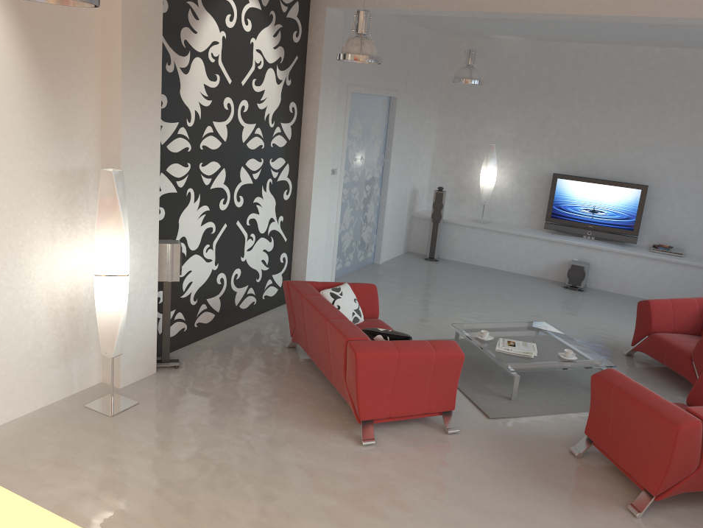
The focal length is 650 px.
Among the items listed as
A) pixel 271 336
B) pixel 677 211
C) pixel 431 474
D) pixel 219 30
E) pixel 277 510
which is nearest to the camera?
pixel 277 510

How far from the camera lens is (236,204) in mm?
6449

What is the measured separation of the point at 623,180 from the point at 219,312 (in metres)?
6.54

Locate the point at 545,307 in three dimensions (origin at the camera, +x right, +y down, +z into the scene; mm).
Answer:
(2535, 567, 8503)

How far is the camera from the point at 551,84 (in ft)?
32.8

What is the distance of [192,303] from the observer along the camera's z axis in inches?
242

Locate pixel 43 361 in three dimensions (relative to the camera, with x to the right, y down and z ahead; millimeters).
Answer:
(-2239, 711, 4748)

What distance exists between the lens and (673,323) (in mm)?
6682

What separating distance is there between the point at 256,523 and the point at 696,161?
328 inches

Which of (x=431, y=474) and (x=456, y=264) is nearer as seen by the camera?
(x=431, y=474)

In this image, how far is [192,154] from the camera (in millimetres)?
5735

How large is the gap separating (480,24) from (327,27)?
2737 mm

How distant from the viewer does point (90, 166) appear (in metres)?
4.78

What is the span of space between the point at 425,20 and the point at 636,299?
4.91 metres

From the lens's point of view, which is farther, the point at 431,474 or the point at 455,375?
the point at 455,375

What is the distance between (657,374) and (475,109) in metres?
5.53

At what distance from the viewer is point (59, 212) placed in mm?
4621

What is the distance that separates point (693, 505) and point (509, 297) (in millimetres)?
4595

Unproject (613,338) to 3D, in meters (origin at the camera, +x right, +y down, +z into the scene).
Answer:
(3.03, 0.86, 7.54)

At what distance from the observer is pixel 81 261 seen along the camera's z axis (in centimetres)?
488

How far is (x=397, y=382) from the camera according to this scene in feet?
15.7

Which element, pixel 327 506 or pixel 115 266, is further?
pixel 115 266

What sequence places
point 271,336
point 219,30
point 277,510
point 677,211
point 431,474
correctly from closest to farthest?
point 277,510 < point 431,474 < point 219,30 < point 271,336 < point 677,211
